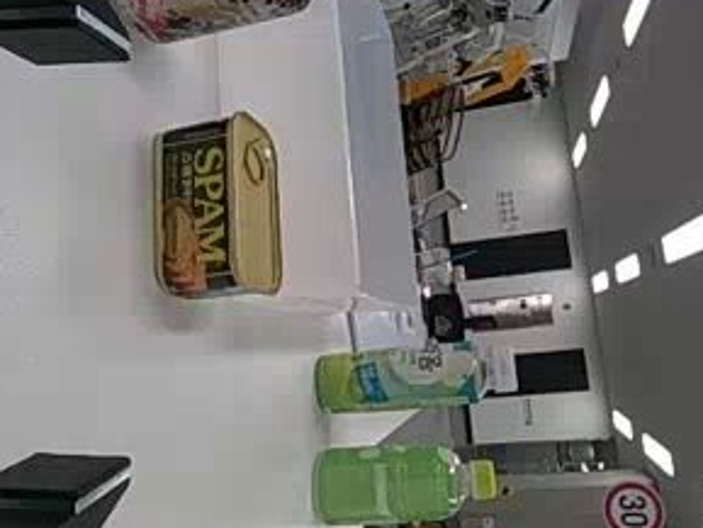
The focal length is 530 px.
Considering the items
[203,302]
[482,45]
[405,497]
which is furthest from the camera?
[482,45]

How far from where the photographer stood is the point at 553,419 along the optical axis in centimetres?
697.1

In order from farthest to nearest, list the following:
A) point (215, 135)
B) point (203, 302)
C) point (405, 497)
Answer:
point (405, 497) → point (203, 302) → point (215, 135)

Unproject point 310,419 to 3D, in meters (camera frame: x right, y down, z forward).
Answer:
(-0.036, 0.137, 0.472)

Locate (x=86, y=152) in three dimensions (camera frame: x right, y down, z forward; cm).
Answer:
(-12.0, -5.1, 24.6)

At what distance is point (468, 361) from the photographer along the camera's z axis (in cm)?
46.2

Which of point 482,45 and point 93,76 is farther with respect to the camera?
point 482,45

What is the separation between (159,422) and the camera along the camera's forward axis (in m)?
0.272

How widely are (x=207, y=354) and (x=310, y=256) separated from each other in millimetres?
86

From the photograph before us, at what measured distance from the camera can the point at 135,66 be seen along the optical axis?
28.9cm

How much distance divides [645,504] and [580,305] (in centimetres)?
337.6

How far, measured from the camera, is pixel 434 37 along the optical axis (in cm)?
415.1

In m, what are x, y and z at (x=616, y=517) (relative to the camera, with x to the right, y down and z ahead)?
(2.110, 2.018, 4.072)

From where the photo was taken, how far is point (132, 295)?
0.265 metres

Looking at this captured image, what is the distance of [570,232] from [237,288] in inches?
293.16

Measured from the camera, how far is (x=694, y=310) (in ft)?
14.262

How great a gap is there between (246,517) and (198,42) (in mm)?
314

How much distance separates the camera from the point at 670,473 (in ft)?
17.121

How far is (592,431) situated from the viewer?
22.310 feet

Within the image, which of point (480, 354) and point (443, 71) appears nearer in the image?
point (480, 354)

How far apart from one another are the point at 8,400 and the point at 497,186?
764.6cm

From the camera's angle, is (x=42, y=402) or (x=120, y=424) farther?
(x=120, y=424)

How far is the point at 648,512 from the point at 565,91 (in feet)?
18.329
